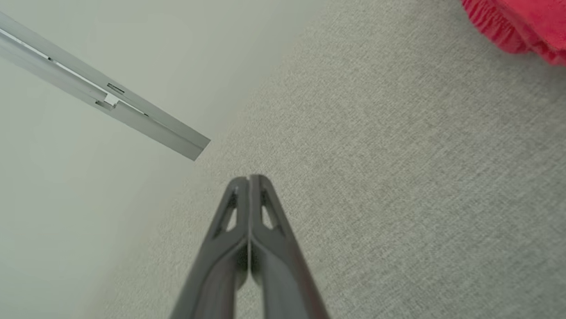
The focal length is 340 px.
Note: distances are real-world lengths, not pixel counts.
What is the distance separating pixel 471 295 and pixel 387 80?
5.65 inches

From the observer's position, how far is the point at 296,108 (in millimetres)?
314

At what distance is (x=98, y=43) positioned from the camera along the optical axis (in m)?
0.615

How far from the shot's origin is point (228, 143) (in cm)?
39.1

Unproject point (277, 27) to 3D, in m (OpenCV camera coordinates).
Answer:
(-0.012, -0.262, 0.687)

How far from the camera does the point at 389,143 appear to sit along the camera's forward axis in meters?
0.215

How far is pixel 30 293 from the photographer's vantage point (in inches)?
35.69

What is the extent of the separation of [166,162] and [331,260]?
2.187 ft

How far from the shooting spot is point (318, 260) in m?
0.209

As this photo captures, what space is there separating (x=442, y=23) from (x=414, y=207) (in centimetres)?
12.7

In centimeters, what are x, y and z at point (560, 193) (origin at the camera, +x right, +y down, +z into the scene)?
(10.7, 1.3, 14.6)

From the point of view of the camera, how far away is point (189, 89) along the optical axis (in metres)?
0.709

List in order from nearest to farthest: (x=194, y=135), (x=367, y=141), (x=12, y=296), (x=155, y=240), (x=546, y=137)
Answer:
(x=546, y=137) < (x=367, y=141) < (x=155, y=240) < (x=194, y=135) < (x=12, y=296)

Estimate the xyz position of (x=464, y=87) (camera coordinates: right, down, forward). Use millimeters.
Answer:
(97, -39, 198)

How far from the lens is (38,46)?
0.586 metres

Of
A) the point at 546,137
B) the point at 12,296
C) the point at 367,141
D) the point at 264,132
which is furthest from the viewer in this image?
the point at 12,296

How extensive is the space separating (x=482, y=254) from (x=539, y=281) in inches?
0.83

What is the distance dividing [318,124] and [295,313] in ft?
0.719

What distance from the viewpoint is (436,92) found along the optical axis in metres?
0.209

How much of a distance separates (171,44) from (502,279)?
65.0 centimetres

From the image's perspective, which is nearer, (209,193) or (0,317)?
(209,193)

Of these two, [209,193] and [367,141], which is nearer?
[367,141]

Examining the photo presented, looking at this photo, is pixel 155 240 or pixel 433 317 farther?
pixel 155 240
